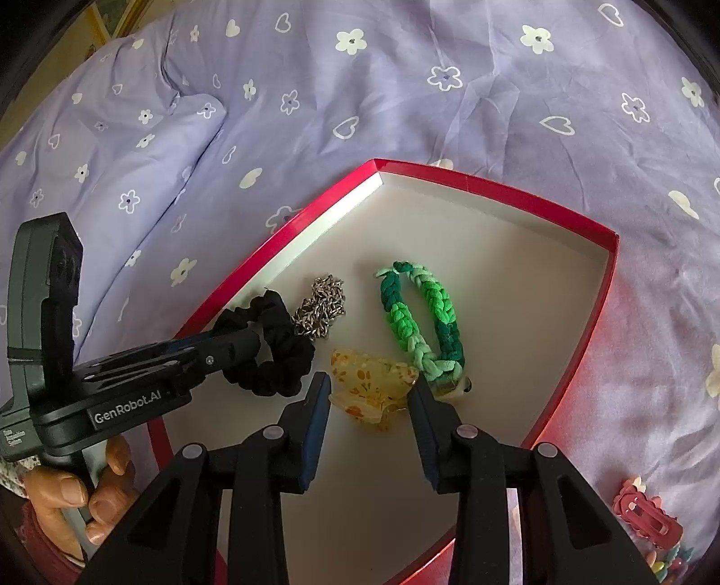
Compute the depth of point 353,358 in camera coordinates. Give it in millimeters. 127 mm.
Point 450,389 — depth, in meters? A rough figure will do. 0.12 m.
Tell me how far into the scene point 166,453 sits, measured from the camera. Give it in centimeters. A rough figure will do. 13 cm.
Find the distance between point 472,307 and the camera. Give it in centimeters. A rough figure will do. 14 cm.
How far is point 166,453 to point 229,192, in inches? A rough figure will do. 13 in.
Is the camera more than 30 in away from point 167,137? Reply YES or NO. NO.
